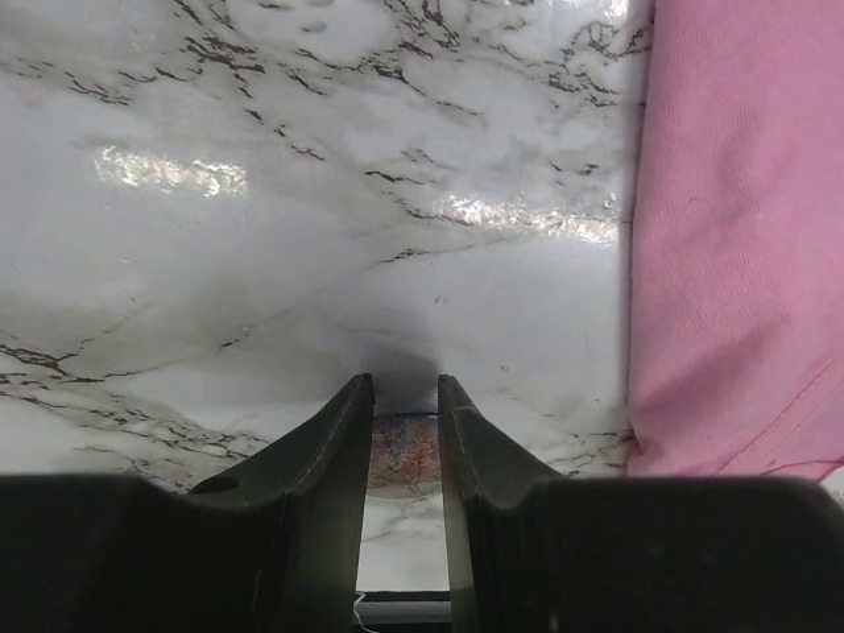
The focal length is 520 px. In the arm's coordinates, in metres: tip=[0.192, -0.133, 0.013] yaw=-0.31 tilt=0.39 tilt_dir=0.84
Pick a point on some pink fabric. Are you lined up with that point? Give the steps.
Pink fabric: at (736, 335)
Going straight down, the gripper lands at: (401, 380)
Error right in the picture ≈ 0.090 m
Error up in the picture ≈ 0.016 m
Picture right, in the arm's axes = (cos(yaw), sin(yaw)) = (cos(-0.31), sin(-0.31)) = (0.952, -0.305)
Picture up, in the arm's axes = (-sin(yaw), cos(yaw)) = (0.305, 0.952)
Move = error right * picture right + error up * picture up = 0.090 * (0.952, -0.305) + 0.016 * (0.305, 0.952) = (0.091, -0.012) m
New position = tip + move = (0.192, -0.133) + (0.091, -0.012) = (0.283, -0.145) m
Distance to move = sqrt(0.091^2 + (-0.012)^2) = 0.092 m
Lined up (within 0.02 m)? 0.092 >= 0.02, so no
